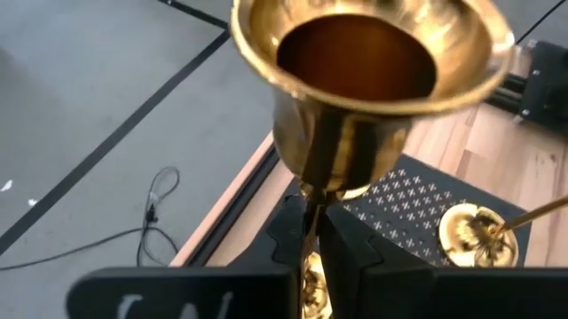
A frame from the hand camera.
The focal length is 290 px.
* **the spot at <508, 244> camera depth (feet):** 0.8
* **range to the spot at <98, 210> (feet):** 4.2
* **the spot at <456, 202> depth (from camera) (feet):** 0.9
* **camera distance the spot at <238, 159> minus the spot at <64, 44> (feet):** -1.3
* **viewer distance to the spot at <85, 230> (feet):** 4.1
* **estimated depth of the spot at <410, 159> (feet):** 1.0
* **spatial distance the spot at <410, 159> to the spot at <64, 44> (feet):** 7.5
